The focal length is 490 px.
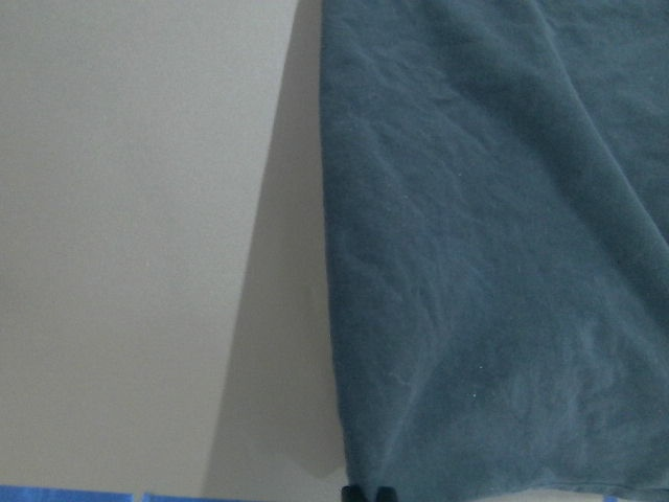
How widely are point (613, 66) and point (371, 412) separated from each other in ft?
0.825

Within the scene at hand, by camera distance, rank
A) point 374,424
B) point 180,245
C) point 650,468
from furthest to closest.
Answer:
point 650,468, point 180,245, point 374,424

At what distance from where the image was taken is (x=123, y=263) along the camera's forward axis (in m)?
0.185

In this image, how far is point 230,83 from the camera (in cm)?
20.6

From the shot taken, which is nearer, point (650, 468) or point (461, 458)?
point (461, 458)

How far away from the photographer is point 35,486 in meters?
0.168

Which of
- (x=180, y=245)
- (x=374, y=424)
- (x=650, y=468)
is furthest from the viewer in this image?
(x=650, y=468)

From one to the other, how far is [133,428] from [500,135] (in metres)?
0.214

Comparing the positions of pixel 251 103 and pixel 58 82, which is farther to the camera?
pixel 251 103

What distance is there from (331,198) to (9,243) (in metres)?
0.122

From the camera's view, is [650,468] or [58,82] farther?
[650,468]

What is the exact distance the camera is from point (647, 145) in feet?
0.927

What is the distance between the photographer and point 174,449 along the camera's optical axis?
185 mm

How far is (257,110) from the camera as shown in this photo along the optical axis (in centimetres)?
20.9

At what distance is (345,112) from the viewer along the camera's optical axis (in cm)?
22.1

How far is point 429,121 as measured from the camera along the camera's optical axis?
0.774ft

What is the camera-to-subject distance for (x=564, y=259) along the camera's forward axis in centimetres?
24.8

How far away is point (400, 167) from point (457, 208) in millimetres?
35

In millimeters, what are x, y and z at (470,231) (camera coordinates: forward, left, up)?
(234, -65, 11)

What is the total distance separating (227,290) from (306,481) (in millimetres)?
86

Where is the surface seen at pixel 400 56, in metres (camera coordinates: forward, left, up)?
(0.235, -0.032, 0.095)

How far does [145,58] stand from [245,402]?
0.471ft

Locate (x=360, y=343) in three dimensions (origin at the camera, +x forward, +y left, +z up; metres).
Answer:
(0.187, -0.010, -0.034)
